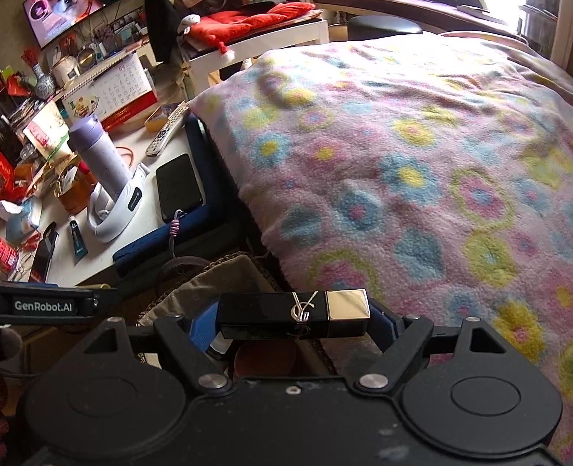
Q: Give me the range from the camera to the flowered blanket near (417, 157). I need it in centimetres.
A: Along the camera's viewing axis, the flowered blanket near (417, 157) is 26.2 cm out.
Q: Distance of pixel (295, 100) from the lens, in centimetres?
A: The range from the camera to pixel (295, 100) is 37.7 cm.
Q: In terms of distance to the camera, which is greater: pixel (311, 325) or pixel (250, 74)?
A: Between pixel (250, 74) and pixel (311, 325), the one that lies farther from the camera is pixel (250, 74).
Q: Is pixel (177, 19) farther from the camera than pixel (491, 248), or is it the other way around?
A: Comparing pixel (177, 19) with pixel (491, 248), the object at greater depth is pixel (177, 19).
